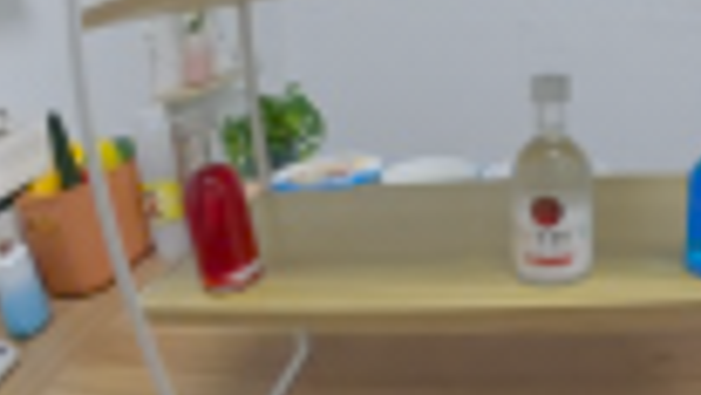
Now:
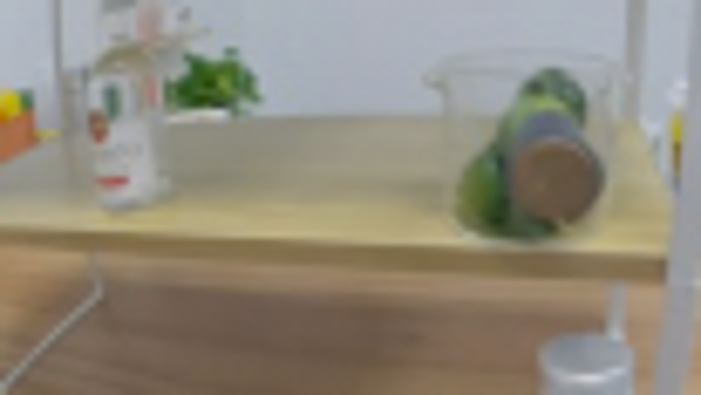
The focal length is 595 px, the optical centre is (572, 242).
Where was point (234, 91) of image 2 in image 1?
[304, 130]
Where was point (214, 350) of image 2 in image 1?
[486, 391]
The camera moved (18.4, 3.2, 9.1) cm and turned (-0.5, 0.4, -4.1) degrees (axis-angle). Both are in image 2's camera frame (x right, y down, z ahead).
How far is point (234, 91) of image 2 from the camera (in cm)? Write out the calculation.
Same point in image 1: (304, 130)
Lens distortion: too large to triangulate
Estimated depth ≈ 130.6 cm
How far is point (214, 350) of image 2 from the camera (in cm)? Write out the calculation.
Same point in image 1: (486, 391)
Lens distortion: too large to triangulate
Estimated depth ≈ 38.0 cm
